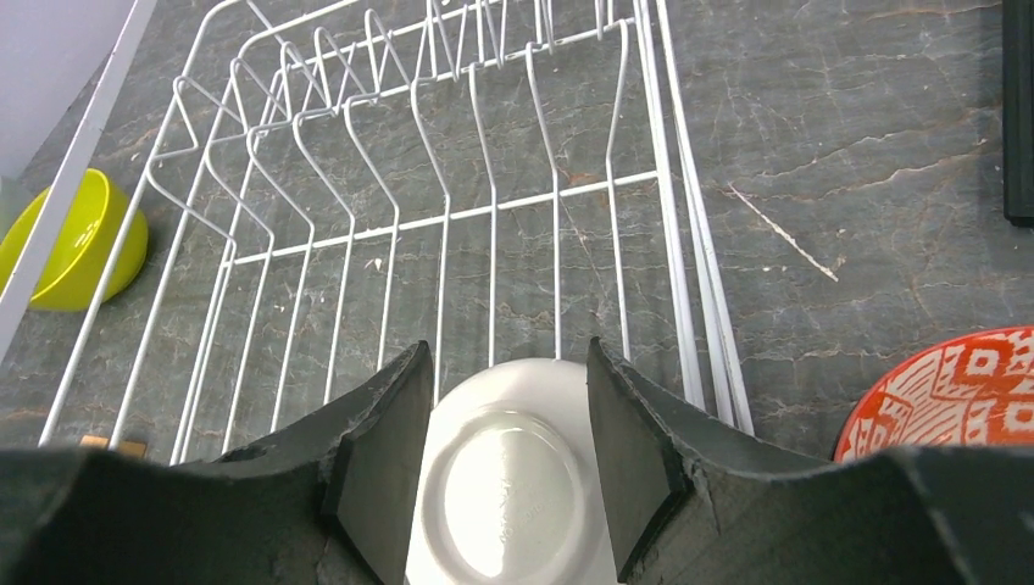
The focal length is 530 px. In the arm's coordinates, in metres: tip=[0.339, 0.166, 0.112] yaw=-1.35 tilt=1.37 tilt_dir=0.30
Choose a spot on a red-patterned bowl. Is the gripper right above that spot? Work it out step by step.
Red-patterned bowl: at (952, 399)
Going straight down, the gripper lands at: (538, 381)
Error right in the image ≈ 0.119 m
Error up in the image ≈ -0.009 m
Image right, in the arm's axes = (cos(yaw), sin(yaw)) = (cos(-1.35), sin(-1.35)) = (0.219, -0.976)
Image up, in the arm's axes = (-sin(yaw), cos(yaw)) = (0.976, 0.219)
Move = error right · image right + error up · image up = 0.119 · (0.219, -0.976) + (-0.009) · (0.976, 0.219) = (0.017, -0.118) m
Goal = tip + move = (0.339, 0.166) + (0.017, -0.118) = (0.356, 0.048) m
Length of the move = √(0.017² + (-0.118)²) = 0.119 m
Lined up (within 0.02 m)? 0.119 ≥ 0.02, so no
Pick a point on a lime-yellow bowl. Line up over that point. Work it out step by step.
Lime-yellow bowl: at (73, 268)
Going straight down, the gripper lands at: (538, 381)
Error right in the image ≈ -0.327 m
Error up in the image ≈ 0.118 m
Image right, in the arm's axes = (cos(yaw), sin(yaw)) = (cos(-1.35), sin(-1.35)) = (0.219, -0.976)
Image up, in the arm's axes = (-sin(yaw), cos(yaw)) = (0.976, 0.219)
Move = error right · image right + error up · image up = -0.327 · (0.219, -0.976) + 0.118 · (0.976, 0.219) = (0.044, 0.345) m
Goal = tip + move = (0.339, 0.166) + (0.044, 0.345) = (0.383, 0.511) m
Length of the move = √(0.044² + 0.345²) = 0.348 m
Lined up before moving (within 0.02 m)? 0.348 ≥ 0.02, so no
